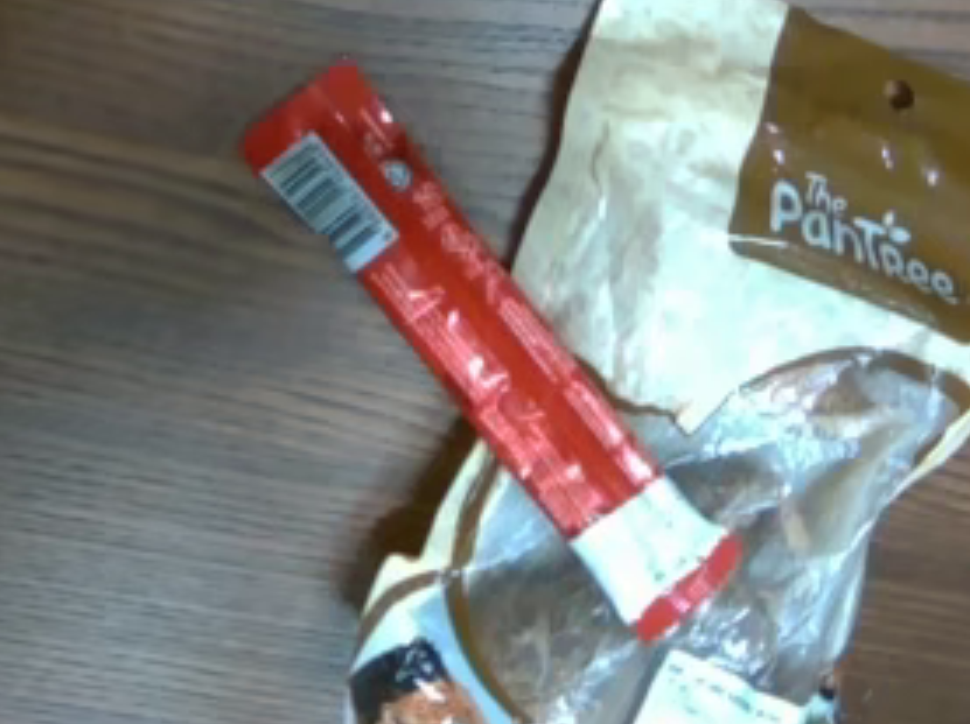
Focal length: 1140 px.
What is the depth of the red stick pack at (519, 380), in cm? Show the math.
Real span ≈ 15.5 cm
Opposite edges: (290, 100), (700, 601)
Span in pixels = √((700 - 290)² + (601 - 100)²) = 647 px
Depth = focal length × real span / span in pixels = 1140 × 15.5 / 647 = 27.3 cm
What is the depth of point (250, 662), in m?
0.300
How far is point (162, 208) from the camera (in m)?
0.269
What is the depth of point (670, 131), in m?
0.259
